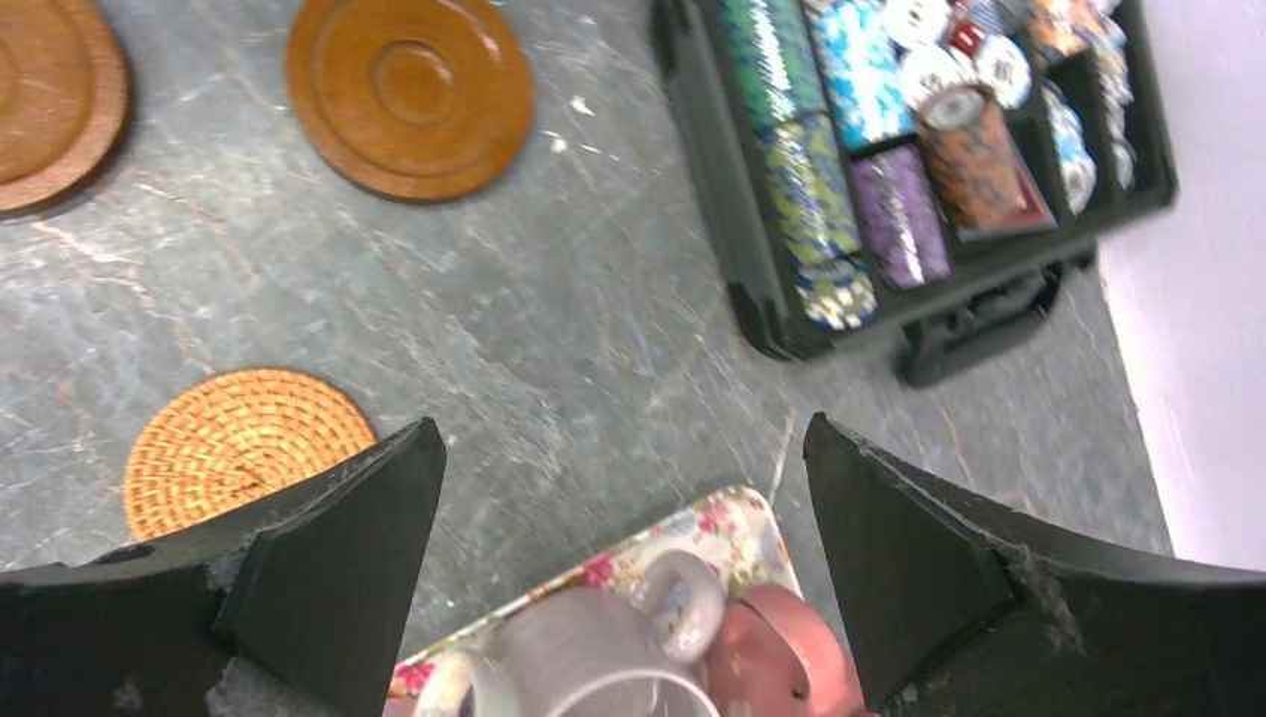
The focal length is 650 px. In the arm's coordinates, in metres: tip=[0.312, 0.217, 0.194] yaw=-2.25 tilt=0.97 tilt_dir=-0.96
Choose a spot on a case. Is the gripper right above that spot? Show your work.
Case: pixel (717, 193)
Where the gripper would land: (488, 403)
Error right in the image ≈ 0.113 m
Error up in the image ≈ 0.108 m
Image right, in the arm's axes = (cos(yaw), sin(yaw)) = (cos(-2.25), sin(-2.25)) = (-0.628, -0.778)
Image up, in the arm's axes = (-sin(yaw), cos(yaw)) = (0.778, -0.628)
Move = error right · image right + error up · image up = 0.113 · (-0.628, -0.778) + 0.108 · (0.778, -0.628) = (0.013, -0.156) m
Goal = tip + move = (0.312, 0.217) + (0.013, -0.156) = (0.325, 0.061) m
Distance to move = √(0.013² + (-0.156)²) = 0.157 m
Lined up (within 0.02 m)? 0.157 ≥ 0.02, so no
